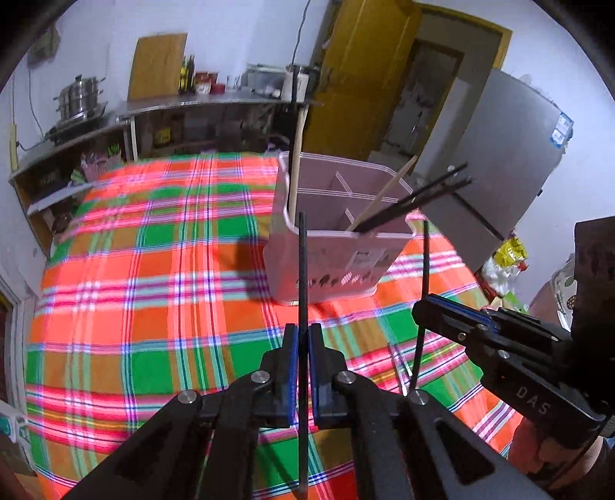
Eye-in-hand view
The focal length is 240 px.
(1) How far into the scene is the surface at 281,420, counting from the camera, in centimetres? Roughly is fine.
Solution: 7 centimetres
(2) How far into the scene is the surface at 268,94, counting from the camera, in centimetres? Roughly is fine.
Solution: 115 centimetres
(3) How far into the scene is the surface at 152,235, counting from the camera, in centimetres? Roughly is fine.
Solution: 28 centimetres
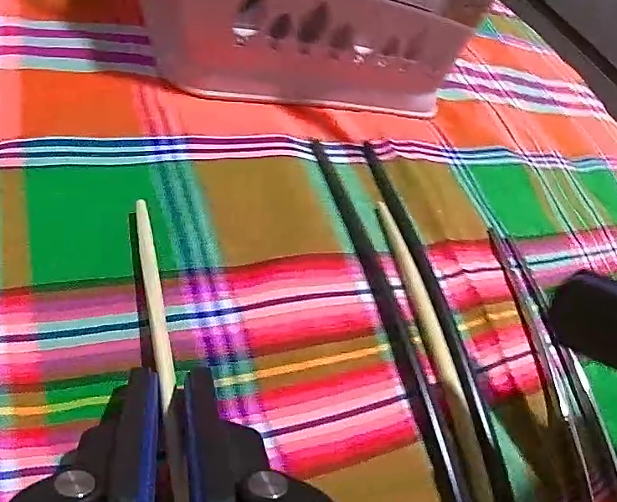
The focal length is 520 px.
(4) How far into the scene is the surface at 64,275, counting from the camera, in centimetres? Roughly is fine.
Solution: 13 centimetres
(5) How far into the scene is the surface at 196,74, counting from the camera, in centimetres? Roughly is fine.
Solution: 19 centimetres
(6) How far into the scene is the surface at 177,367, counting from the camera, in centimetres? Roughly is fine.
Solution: 13 centimetres
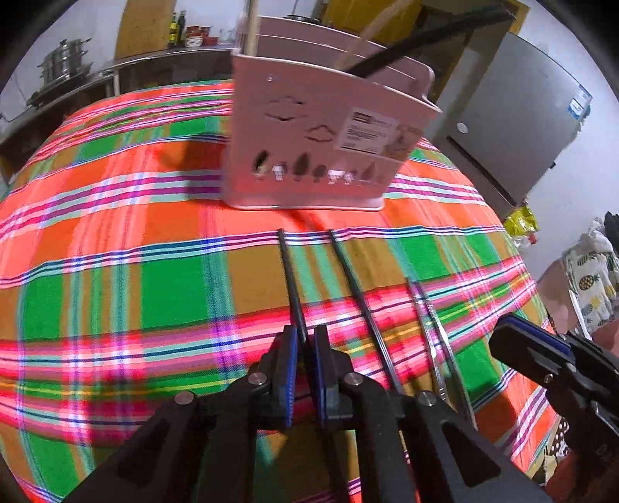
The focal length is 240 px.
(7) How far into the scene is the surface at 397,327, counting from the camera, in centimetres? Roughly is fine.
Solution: 15 centimetres
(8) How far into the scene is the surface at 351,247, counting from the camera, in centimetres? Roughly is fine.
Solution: 17 centimetres
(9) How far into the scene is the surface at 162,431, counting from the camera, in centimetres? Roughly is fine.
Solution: 5 centimetres
